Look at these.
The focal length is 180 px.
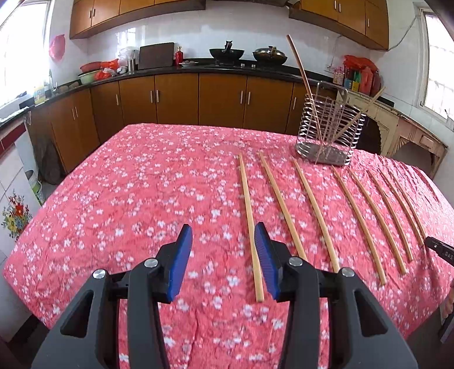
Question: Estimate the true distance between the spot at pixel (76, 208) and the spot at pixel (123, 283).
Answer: 21.7 centimetres

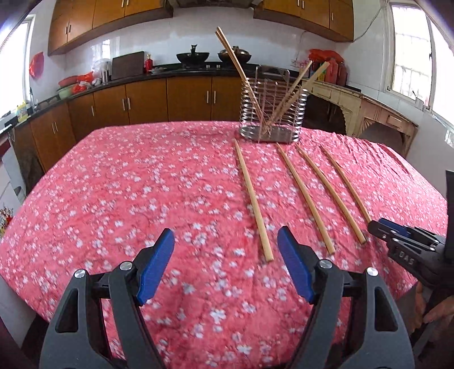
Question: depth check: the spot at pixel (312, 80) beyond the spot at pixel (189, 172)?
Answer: yes

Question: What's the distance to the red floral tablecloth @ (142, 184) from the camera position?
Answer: 23.2 centimetres

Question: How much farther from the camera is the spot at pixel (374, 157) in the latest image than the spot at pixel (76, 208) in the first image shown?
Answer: 19.3 centimetres

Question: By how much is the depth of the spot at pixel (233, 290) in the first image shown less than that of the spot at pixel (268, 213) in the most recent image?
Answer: 5.9 centimetres

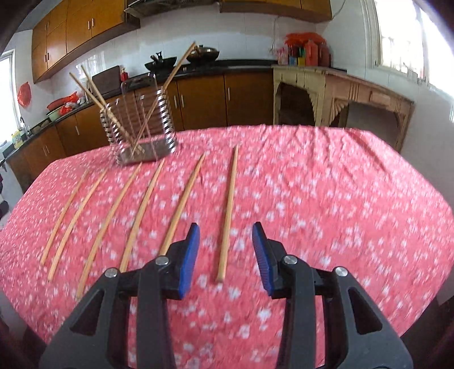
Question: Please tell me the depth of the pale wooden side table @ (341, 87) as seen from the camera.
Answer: 53.8 centimetres

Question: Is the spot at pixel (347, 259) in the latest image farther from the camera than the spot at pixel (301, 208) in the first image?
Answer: no

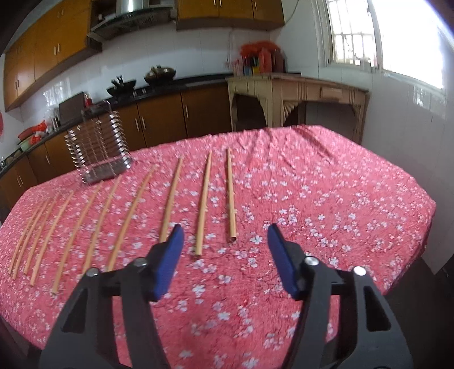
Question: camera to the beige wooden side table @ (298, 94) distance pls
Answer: 69.5 centimetres

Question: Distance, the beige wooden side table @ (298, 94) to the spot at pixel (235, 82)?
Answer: 55.4 centimetres

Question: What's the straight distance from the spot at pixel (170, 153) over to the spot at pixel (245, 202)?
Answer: 25.1 centimetres

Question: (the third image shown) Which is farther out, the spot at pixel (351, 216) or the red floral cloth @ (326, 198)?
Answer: the red floral cloth @ (326, 198)

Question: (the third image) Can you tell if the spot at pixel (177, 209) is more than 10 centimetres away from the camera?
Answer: yes

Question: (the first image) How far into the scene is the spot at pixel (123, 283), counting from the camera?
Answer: 6.5 centimetres

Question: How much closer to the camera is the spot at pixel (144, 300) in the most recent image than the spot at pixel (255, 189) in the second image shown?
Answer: 18.8 centimetres

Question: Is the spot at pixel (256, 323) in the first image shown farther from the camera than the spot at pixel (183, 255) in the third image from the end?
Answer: no

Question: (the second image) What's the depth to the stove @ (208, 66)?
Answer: 130.8 centimetres

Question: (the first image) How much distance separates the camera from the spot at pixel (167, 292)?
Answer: 6.1 centimetres

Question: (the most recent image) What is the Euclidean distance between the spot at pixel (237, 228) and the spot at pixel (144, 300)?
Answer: 15.7 centimetres

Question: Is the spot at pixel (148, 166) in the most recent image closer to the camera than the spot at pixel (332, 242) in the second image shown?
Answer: no

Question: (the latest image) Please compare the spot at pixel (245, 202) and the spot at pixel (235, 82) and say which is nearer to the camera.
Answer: the spot at pixel (245, 202)

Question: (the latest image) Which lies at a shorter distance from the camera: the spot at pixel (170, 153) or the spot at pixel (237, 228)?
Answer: the spot at pixel (237, 228)

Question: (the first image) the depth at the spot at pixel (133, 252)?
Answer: 16.4 centimetres

